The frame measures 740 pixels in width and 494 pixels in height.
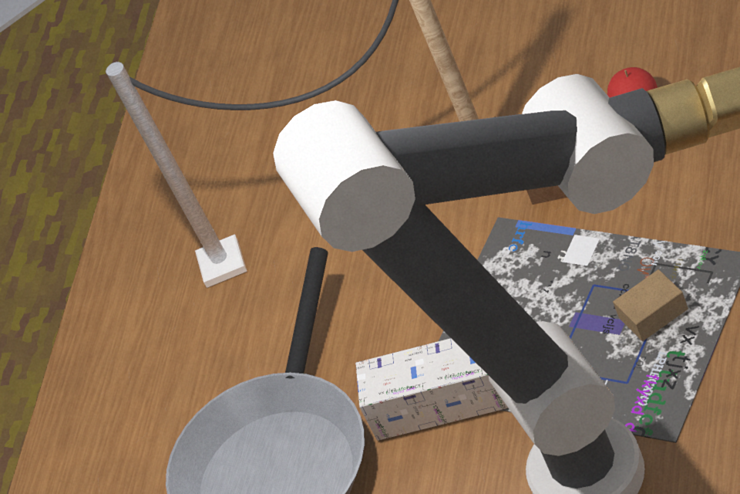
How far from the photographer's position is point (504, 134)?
2373mm

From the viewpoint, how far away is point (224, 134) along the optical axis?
3.261m

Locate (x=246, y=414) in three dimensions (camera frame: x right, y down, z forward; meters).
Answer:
(-0.146, 0.197, 2.925)

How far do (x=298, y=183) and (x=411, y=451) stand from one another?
2.103ft

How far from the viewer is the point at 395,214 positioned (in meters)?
2.282

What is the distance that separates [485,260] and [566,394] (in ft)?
1.505

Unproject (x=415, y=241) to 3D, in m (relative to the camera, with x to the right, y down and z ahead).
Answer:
(0.042, -0.005, 2.339)

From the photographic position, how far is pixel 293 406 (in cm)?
291.7

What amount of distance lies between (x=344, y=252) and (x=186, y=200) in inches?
8.21

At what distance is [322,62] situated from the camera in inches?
129.62

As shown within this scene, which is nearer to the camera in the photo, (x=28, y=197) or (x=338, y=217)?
(x=338, y=217)

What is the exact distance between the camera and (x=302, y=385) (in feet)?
9.517

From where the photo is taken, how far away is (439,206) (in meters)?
3.062

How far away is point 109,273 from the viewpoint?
316.4 centimetres

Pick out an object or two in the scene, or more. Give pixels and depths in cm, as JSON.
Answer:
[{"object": "box", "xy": [423, 389], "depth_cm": 279.4}]

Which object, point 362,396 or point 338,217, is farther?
point 362,396

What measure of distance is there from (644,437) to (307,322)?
0.437m

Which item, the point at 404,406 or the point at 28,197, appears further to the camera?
the point at 28,197
